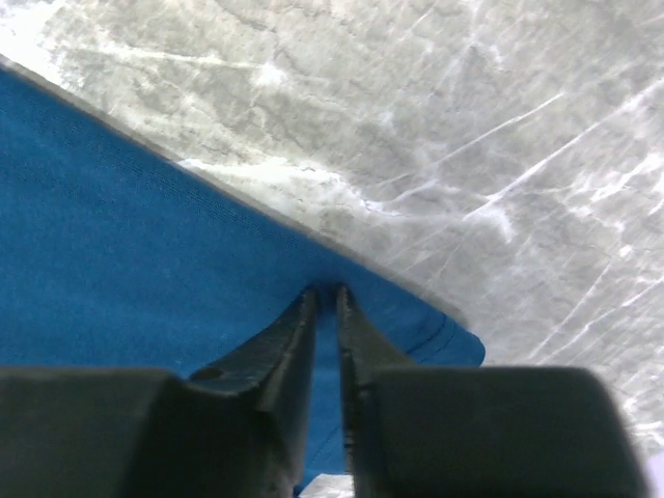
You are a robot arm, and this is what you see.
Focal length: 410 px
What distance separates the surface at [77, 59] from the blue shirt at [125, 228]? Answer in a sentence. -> distance from the surface at [77, 59] to the blue shirt at [125, 228] is roughly 48mm
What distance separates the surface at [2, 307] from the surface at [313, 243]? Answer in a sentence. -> distance from the surface at [2, 307] to the surface at [313, 243] is roughly 104mm
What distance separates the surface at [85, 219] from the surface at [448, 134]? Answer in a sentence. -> distance from the surface at [85, 219] to the surface at [448, 134] is roughly 114mm
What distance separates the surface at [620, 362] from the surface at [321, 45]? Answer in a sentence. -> distance from the surface at [620, 362] to the surface at [321, 45] is roughly 214mm
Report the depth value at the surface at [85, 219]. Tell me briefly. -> Measured from the camera, the surface at [85, 219] is 121mm away.
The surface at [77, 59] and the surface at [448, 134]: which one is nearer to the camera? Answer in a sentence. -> The nearer to the camera, of the surface at [77, 59] and the surface at [448, 134], is the surface at [77, 59].
